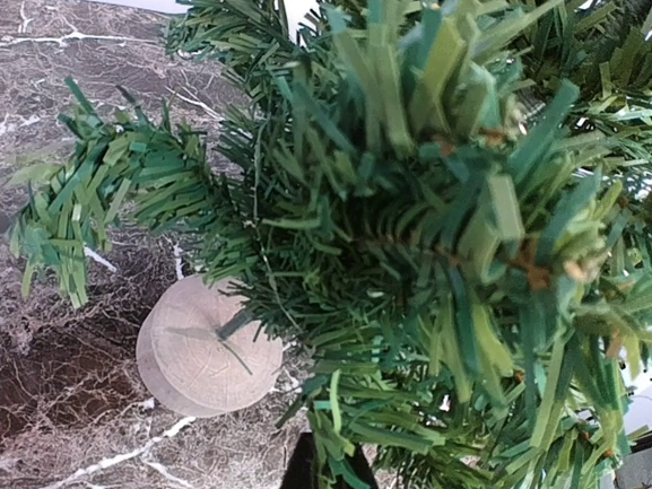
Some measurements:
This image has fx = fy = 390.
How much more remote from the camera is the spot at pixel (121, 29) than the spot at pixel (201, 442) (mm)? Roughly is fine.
140 millimetres behind.
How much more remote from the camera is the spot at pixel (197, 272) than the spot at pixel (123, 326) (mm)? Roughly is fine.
51 millimetres behind.
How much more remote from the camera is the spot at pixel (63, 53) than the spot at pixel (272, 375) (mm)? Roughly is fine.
69 millimetres behind.
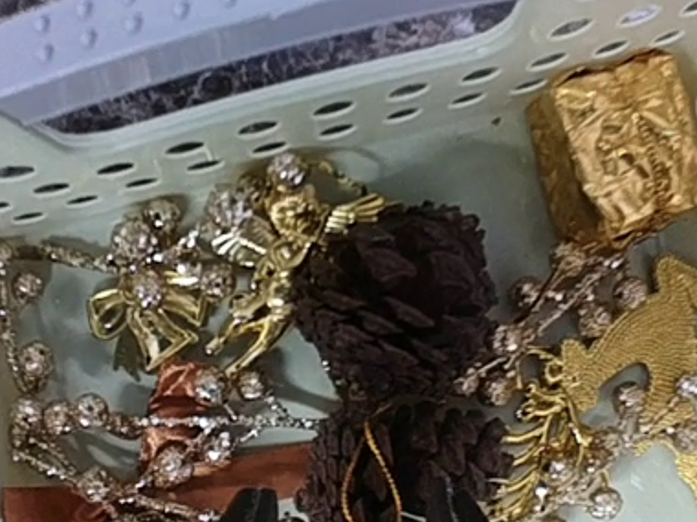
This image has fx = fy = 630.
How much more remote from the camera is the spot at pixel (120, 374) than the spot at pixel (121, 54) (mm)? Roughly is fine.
81 millimetres behind.
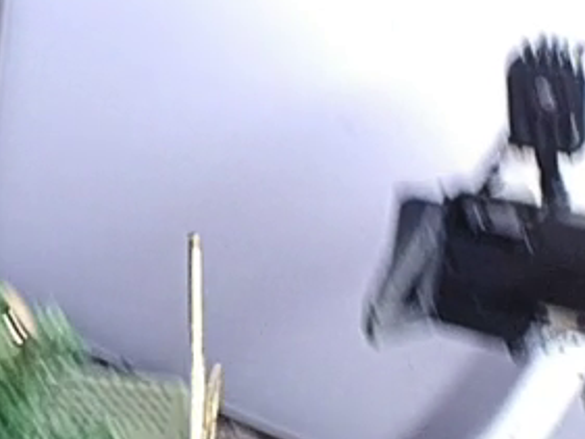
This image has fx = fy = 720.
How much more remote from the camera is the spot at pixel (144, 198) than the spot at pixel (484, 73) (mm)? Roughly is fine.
171 millimetres behind.
